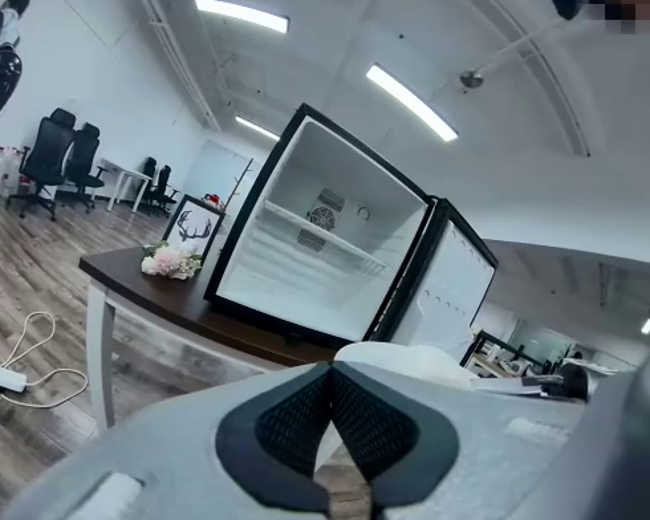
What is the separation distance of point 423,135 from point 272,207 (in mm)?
3245

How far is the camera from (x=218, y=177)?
4213 millimetres

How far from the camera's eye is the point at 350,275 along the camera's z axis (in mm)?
693

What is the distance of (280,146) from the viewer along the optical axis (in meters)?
0.376

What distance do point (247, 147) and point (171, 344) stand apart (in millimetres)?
4629

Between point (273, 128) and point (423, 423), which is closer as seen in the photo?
point (423, 423)

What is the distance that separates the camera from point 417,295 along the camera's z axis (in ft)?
1.567

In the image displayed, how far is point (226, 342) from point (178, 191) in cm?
515.6

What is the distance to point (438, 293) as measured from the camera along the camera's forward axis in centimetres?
52.6

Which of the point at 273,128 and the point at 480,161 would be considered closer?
the point at 480,161

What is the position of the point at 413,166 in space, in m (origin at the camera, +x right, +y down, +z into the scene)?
(1.581, -1.709, 3.256)

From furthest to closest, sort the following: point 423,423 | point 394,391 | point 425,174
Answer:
1. point 425,174
2. point 394,391
3. point 423,423

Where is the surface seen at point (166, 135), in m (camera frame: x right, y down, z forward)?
(-3.507, -2.736, 3.382)

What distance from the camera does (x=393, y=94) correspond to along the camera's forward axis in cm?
170.6

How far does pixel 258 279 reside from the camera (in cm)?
60.0

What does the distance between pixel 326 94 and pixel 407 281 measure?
3769 millimetres

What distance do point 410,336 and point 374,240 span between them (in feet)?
1.069

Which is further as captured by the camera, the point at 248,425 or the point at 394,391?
the point at 394,391

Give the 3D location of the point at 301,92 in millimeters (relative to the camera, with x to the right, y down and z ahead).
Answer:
(-452, -3068, 3050)

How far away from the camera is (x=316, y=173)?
0.595 metres

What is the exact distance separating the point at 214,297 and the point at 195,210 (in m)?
0.381

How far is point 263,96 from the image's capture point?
11.486 ft

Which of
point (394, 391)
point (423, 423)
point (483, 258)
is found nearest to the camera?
point (423, 423)
